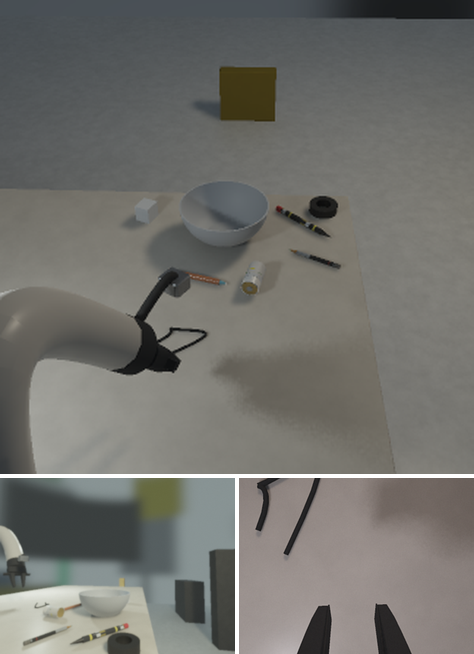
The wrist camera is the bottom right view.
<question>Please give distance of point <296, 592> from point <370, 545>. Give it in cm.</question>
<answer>9.1 cm</answer>
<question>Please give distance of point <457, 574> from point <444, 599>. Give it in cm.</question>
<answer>3.0 cm</answer>
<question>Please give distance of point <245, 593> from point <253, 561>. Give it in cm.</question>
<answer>3.4 cm</answer>
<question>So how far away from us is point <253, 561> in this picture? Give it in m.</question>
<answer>0.185 m</answer>
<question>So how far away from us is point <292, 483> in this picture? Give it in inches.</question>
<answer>7.2 in</answer>
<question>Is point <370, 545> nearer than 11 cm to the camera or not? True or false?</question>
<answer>False</answer>
